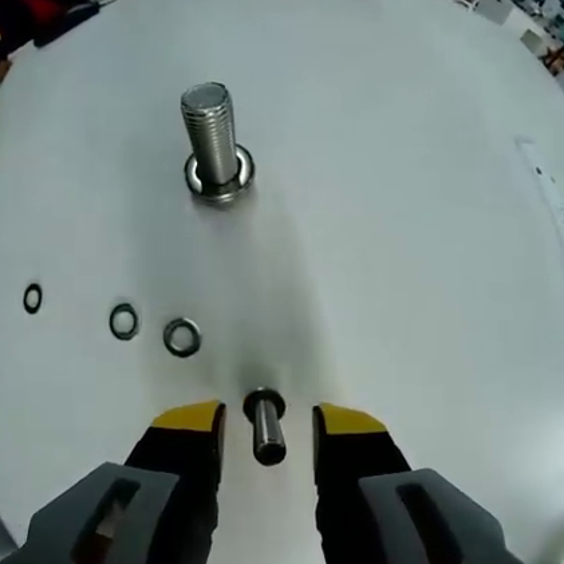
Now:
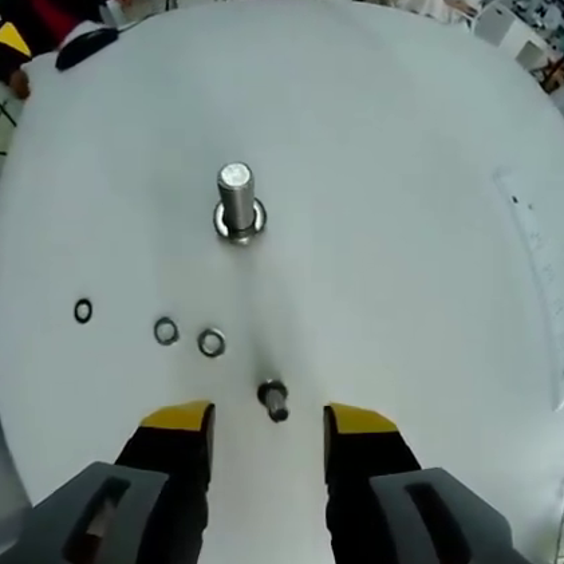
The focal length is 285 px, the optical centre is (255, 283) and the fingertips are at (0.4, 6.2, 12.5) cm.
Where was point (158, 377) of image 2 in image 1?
[117, 381]
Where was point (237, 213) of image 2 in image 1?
[214, 159]
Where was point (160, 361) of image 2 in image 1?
[118, 360]
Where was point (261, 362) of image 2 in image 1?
[247, 362]
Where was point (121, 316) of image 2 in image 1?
[77, 305]
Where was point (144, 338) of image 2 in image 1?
[100, 331]
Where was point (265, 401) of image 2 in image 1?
[254, 415]
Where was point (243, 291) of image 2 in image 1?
[224, 267]
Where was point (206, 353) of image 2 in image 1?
[175, 351]
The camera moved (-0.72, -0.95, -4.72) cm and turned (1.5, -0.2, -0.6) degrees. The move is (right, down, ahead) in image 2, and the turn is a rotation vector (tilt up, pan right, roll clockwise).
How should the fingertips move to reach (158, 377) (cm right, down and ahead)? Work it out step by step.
In image 1: (117, 381)
Lens distortion: too large to triangulate
Depth ≈ 17.8 cm
Right of the camera ≈ -6.6 cm
Down from the camera ≈ 6.3 cm
Offset = (right, down, depth) - fingertips = (-6.6, 6.3, 17.8) - (0.4, 6.2, 12.5) = (-7.0, 0.1, 5.3) cm
Between the fingers? no
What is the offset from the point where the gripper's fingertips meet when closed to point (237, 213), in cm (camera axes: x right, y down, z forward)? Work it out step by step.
In image 1: (214, 159)
Lens distortion: too large to triangulate
Depth ≈ 16.2 cm
Right of the camera = (x - centre x) · depth / focal length = (237 - 255) · 16.2 / 285 = -1.0 cm
Down from the camera = (y - centre y) · depth / focal length = (213 - 283) · 16.2 / 285 = -4.0 cm
Offset = (right, down, depth) - fingertips = (-1.0, -4.0, 16.2) - (0.4, 6.2, 12.5) = (-1.4, -10.2, 3.7) cm
Between the fingers? no
